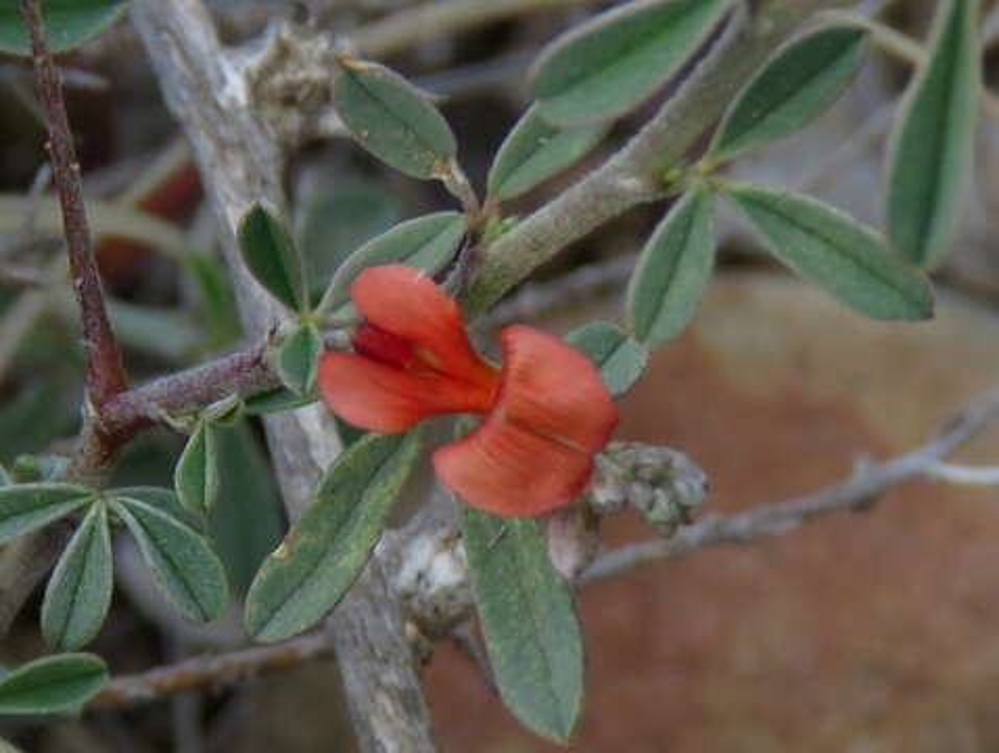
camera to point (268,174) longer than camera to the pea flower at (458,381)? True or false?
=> true
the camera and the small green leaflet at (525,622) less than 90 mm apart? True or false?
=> false
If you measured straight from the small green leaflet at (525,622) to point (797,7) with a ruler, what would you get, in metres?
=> About 0.035 m, straight-line.
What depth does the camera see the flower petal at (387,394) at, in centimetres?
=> Maybe 10.8 cm.
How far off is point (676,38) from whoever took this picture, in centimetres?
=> Somewhere near 10.4 cm.
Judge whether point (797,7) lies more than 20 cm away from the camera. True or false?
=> false
